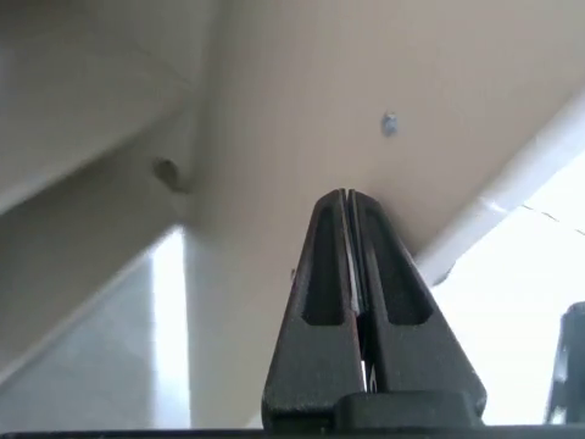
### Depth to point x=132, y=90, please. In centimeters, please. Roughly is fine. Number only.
47

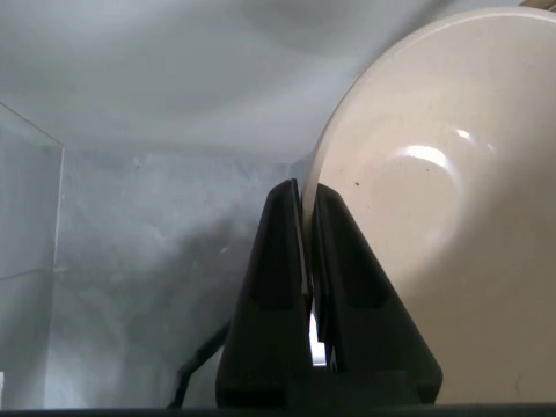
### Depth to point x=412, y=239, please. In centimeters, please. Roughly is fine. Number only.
18

